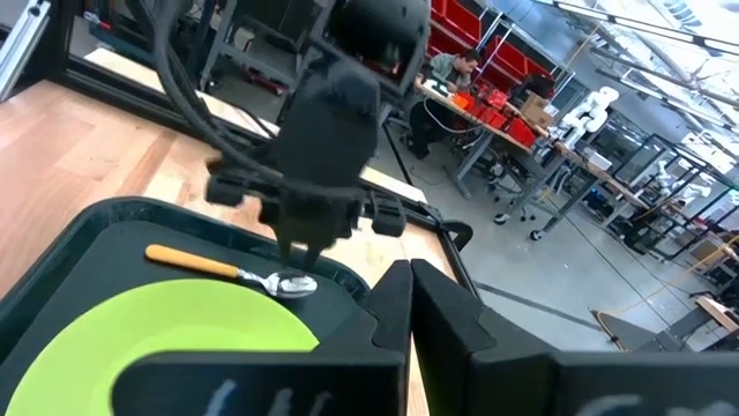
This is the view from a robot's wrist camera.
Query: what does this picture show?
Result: a robot gripper's view of a tray on a wooden table, with a green plate and a spoon on it and a workshop in the background.
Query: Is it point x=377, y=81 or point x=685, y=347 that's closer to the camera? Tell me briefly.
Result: Point x=377, y=81, it seems.
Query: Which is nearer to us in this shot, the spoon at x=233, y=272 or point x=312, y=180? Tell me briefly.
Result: Point x=312, y=180, I think.
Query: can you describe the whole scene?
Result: in the foreground, black gripper fingers are near a dark tray holding a bright green plate and a spoon, and another black robot arm reaches over the tray. the tray sits on a light wooden table. behind it is a big workshop with a grey floor, where someone is at a bench near red bins and there's a white robot arm further along.
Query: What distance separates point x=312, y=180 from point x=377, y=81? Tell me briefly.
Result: Best guess: 7.5 centimetres.
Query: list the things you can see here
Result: a green plate, a spoon with an orange-yellow handle, a dark tray, a wooden table, black robot grippers, a person at a workbench, red bins and a white robot arm.
